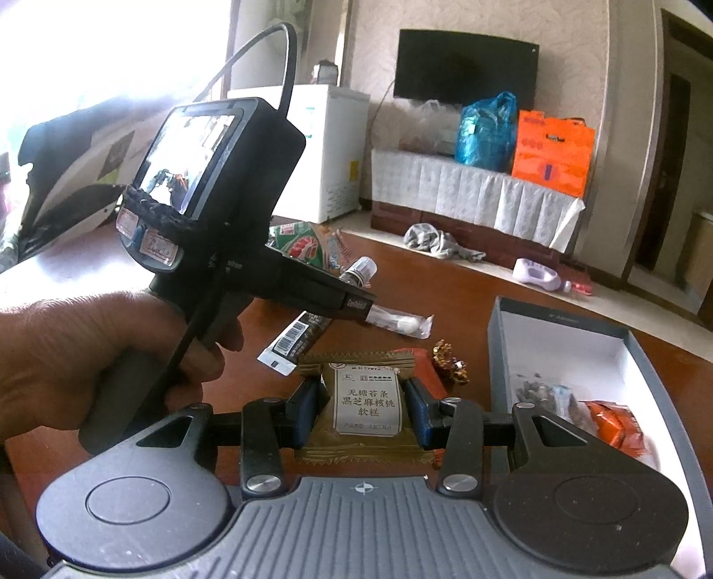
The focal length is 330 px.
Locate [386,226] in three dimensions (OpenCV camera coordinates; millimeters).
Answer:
(134, -506, 2175)

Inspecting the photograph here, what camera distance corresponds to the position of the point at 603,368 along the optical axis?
30.3 centimetres

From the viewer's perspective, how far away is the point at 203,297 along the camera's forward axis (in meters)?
0.139

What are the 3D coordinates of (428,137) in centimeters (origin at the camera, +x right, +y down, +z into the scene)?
(42.6, -112.3, 202.2)

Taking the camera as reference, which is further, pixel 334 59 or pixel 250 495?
pixel 334 59

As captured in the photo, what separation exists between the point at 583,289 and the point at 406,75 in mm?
1883

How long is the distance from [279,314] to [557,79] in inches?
93.60

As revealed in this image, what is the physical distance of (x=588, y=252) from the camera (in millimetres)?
1945

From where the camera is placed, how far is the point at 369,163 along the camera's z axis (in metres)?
2.365

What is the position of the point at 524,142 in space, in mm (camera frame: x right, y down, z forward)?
(886, -891, 1532)

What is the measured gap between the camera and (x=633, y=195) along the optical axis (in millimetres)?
1602

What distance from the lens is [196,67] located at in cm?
160.1

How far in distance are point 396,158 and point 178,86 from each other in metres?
1.358

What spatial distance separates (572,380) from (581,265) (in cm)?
217.9

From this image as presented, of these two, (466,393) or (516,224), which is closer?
(466,393)

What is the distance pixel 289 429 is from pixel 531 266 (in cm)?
188.5

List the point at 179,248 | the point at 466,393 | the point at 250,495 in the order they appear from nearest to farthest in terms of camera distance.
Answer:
the point at 250,495 → the point at 179,248 → the point at 466,393

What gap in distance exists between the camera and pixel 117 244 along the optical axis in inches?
18.92

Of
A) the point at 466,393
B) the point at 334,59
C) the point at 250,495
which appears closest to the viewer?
the point at 250,495

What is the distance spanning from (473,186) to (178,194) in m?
1.904

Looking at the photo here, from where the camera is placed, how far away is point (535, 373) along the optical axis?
0.291 metres

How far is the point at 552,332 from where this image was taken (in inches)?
13.07
